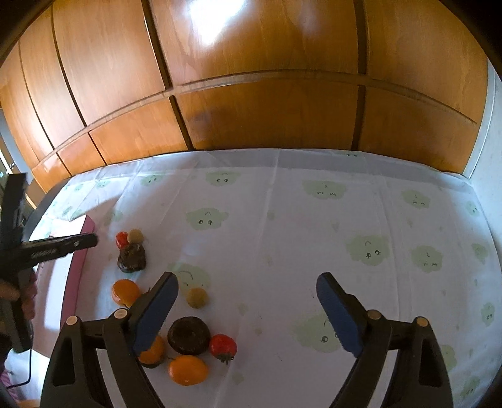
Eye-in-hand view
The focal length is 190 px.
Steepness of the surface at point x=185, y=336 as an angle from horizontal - 9°
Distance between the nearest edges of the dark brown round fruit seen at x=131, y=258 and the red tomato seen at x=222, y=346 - 13.8 cm
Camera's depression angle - 46°
